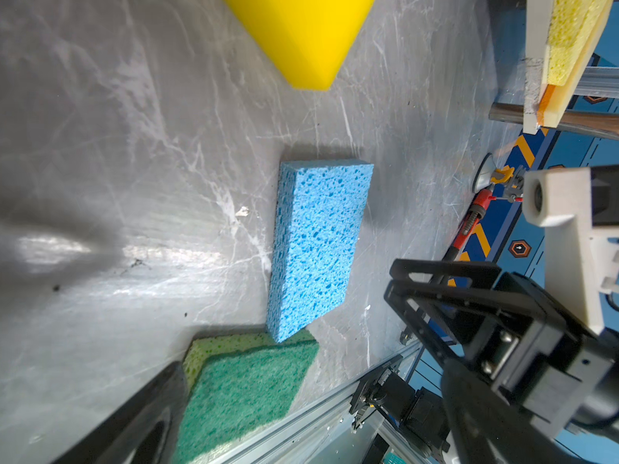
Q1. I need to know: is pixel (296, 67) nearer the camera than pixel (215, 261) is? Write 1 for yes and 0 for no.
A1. 1

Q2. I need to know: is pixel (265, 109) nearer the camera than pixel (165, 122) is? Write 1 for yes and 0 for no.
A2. 0

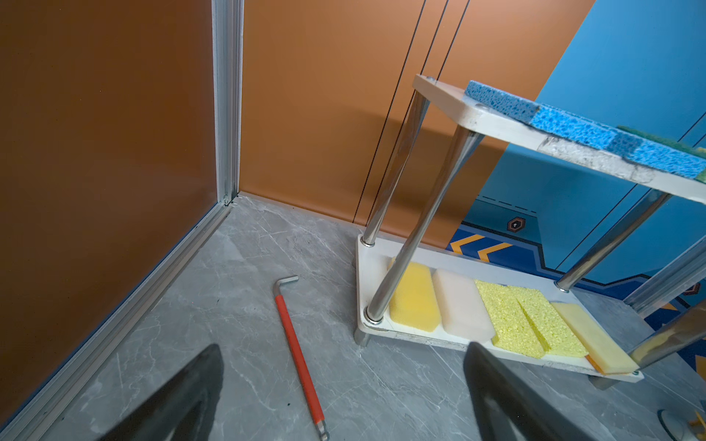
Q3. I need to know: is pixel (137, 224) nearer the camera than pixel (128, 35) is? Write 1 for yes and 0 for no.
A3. 0

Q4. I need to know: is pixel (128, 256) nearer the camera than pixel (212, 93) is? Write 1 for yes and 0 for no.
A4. 1

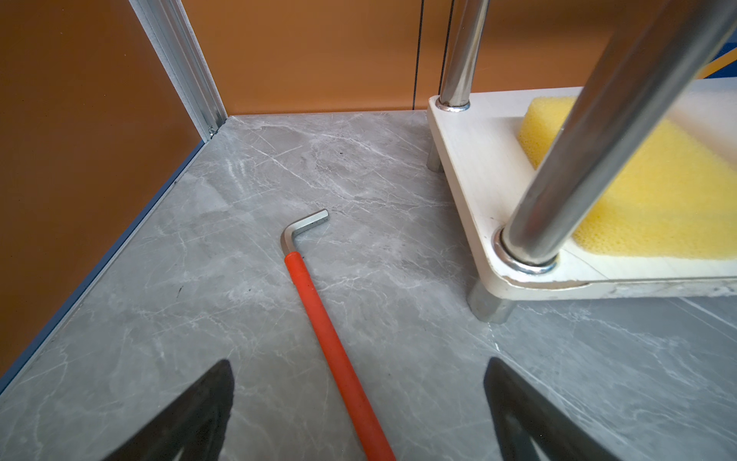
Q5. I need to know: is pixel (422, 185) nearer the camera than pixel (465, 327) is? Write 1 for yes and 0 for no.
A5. 0

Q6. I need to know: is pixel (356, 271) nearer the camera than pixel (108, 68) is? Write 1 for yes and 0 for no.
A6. 1

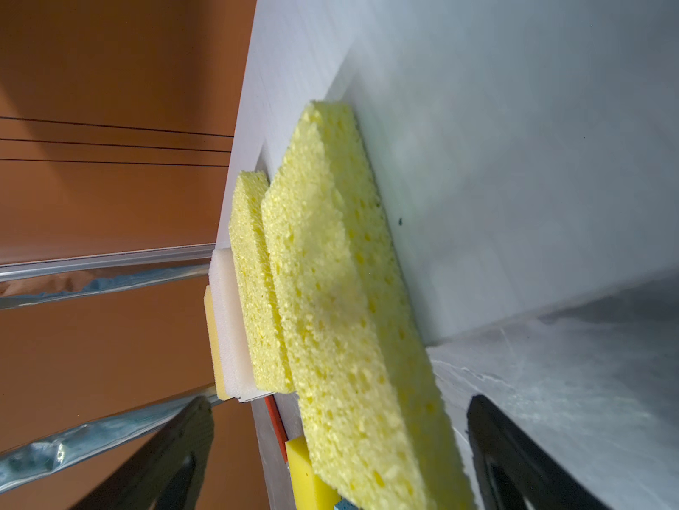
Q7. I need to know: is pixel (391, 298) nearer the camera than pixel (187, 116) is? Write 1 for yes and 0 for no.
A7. 1

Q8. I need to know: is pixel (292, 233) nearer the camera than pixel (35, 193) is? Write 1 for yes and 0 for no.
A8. 1

